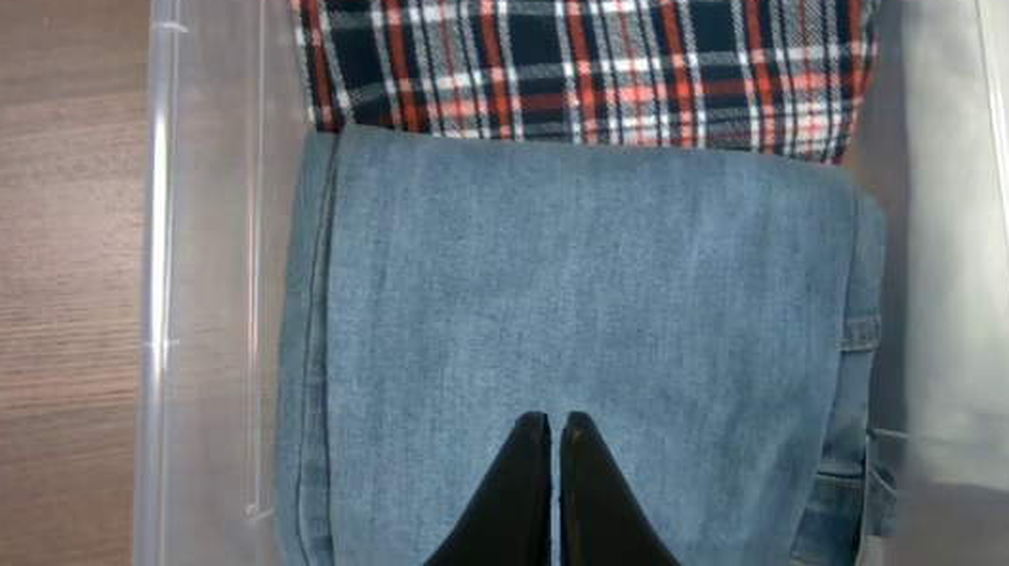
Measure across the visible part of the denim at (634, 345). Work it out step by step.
True span ~ 21.3 cm
Opposite edges: (283, 345), (872, 345)
Apparent span = 872 - 283 = 589 px
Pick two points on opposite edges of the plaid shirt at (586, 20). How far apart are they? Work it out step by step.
True span ~ 21.9 cm
Opposite edges: (296, 20), (868, 20)
Apparent span = 868 - 296 = 572 px
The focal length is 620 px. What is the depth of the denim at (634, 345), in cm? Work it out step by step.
Depth = focal length * true span / apparent span = 620 * 21.3 / 589 = 22.4 cm
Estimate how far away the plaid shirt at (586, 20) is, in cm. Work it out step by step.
Depth = focal length * true span / apparent span = 620 * 21.9 / 572 = 23.7 cm
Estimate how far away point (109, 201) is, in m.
0.281
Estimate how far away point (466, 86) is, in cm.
24.2
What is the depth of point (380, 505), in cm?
20.6
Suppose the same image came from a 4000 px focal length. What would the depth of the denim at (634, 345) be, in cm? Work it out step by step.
Depth = focal length * true span / apparent span = 4000 * 21.3 / 589 = 144.7 cm
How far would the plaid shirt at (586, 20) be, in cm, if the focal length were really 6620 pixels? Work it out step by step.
Depth = focal length * true span / apparent span = 6620 * 21.9 / 572 = 253.5 cm
